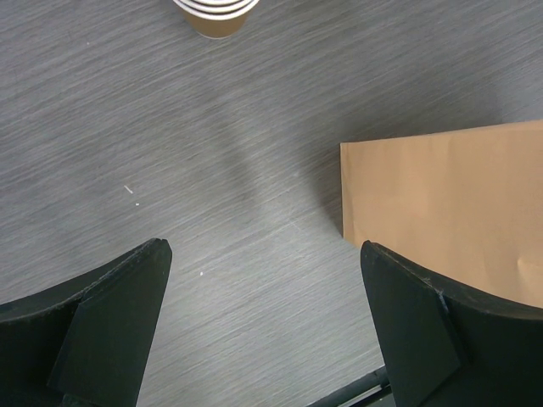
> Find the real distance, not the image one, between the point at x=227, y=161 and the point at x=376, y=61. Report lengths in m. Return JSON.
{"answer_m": 0.197}
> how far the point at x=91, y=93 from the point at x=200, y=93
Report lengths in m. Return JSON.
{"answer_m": 0.107}
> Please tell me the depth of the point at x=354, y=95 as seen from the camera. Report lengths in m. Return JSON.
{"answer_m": 0.366}
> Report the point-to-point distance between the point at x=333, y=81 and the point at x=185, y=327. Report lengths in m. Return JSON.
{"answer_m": 0.320}
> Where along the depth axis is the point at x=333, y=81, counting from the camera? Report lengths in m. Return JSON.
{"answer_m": 0.360}
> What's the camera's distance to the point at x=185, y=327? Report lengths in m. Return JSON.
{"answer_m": 0.378}
